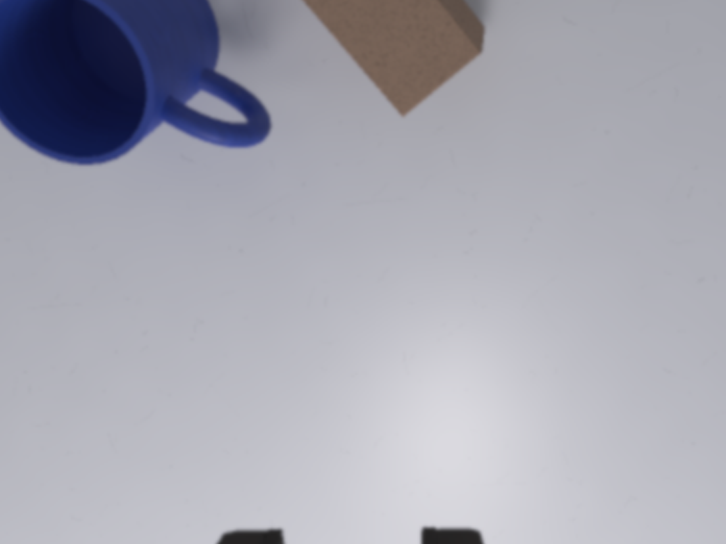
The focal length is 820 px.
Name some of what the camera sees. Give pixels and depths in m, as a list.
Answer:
- mug (93,68): 0.383 m

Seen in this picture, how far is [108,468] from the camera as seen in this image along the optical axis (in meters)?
0.505

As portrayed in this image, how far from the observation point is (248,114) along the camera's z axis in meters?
0.349

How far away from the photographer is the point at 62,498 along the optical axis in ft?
1.716

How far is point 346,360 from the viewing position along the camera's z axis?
0.442 m

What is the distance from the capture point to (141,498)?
0.513 meters

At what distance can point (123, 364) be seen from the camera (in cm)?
46.5

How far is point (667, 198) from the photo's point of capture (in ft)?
1.218

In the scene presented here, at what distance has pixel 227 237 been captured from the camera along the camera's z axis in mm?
417
